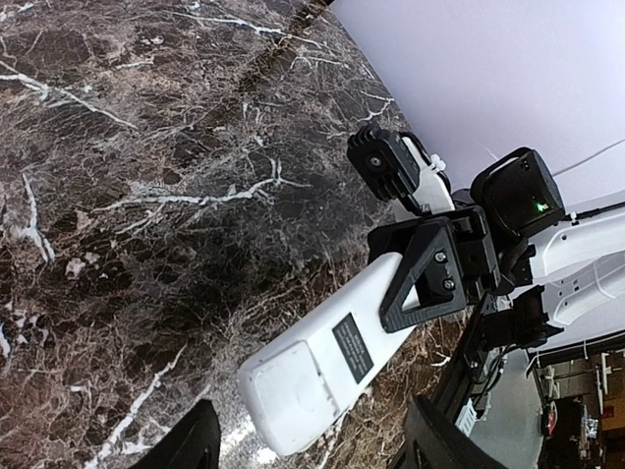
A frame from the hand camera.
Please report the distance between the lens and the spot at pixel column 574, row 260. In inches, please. Close to 10.9in.
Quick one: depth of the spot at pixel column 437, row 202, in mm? Roughly 241mm.
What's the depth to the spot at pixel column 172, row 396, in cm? Somewhere near 20.7cm.
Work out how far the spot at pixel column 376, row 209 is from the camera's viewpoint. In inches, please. Maybe 17.4in.
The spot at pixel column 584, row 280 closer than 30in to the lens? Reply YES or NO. YES
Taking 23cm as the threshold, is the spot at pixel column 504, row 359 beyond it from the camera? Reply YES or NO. YES
